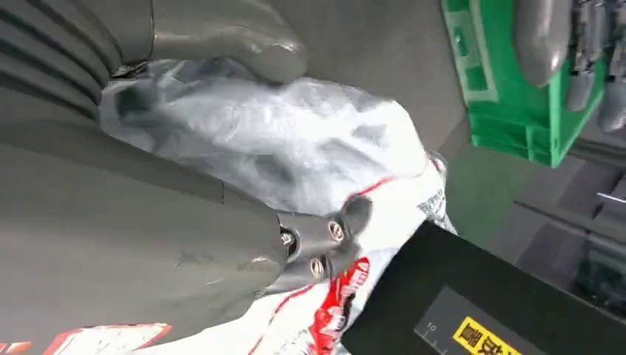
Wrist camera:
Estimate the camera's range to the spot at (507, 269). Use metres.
0.267 metres
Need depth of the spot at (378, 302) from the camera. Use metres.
0.311 metres
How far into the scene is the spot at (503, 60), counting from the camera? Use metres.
0.297 metres
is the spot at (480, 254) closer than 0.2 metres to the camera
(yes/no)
no
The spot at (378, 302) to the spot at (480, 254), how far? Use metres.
0.105 metres
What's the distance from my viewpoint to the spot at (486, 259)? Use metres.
0.279 metres
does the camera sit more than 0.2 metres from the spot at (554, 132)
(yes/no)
yes
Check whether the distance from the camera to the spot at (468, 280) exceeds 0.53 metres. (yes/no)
no
